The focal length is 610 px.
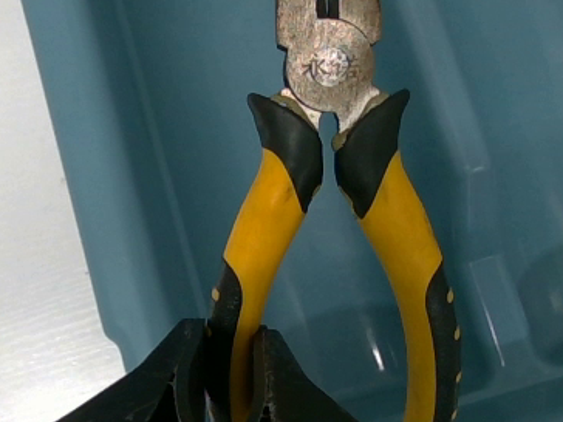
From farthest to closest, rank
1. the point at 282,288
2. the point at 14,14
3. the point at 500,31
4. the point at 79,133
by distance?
the point at 14,14 → the point at 500,31 → the point at 282,288 → the point at 79,133

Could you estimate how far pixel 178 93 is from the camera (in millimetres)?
289

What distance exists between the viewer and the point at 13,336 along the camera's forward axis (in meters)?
0.286

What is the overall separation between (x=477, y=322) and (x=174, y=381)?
16.6 cm

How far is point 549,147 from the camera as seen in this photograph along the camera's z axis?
284 millimetres

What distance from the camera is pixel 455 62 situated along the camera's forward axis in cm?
22.8

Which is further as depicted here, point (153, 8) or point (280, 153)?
point (153, 8)

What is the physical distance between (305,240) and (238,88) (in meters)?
0.080

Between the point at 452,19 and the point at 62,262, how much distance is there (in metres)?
0.219

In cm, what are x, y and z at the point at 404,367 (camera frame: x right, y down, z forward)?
(5.4, 6.9, 26.4)

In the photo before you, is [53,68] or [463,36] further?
[463,36]

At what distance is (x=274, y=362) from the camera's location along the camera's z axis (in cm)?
10.9

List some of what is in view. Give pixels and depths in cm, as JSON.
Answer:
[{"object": "teal-blue rectangular plastic tray", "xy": [67, 82], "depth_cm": 21.2}]

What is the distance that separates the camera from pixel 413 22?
23.2 centimetres

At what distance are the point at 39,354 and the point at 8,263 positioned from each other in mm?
48

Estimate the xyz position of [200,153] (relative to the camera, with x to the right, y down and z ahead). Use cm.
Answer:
(-3.8, -2.6, 28.6)

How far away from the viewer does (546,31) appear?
0.968ft

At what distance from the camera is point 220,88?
0.298m
